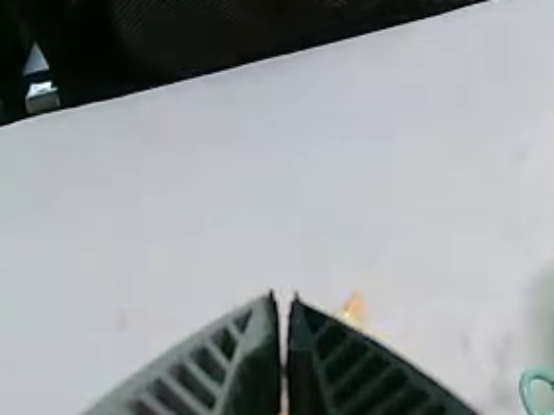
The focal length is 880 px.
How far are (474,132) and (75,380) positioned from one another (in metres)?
0.188

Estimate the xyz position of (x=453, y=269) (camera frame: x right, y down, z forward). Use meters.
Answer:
(0.063, 0.022, 0.316)

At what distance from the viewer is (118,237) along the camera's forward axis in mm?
379

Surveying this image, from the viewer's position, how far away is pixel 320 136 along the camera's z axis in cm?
40.0

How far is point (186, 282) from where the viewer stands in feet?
1.136

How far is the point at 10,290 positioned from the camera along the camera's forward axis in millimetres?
370

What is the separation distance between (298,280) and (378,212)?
0.146 ft

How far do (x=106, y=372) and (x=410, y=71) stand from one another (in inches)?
8.03

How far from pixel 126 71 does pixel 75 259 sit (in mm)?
335

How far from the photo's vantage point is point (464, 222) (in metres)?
0.332

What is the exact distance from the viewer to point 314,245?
1.126ft

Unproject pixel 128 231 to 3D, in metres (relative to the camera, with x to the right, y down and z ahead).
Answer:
(-0.063, 0.010, 0.381)

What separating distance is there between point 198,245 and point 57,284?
2.31 inches

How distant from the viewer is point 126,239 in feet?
1.235

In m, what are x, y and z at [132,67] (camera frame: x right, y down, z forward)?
(-0.111, -0.108, 0.681)

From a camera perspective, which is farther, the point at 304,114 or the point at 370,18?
the point at 370,18

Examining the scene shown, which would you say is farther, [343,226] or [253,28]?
[253,28]

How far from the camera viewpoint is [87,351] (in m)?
0.331

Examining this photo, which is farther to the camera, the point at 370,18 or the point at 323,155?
the point at 370,18

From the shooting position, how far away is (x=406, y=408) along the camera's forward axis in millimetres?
105

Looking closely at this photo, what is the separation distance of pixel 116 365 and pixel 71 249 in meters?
0.077
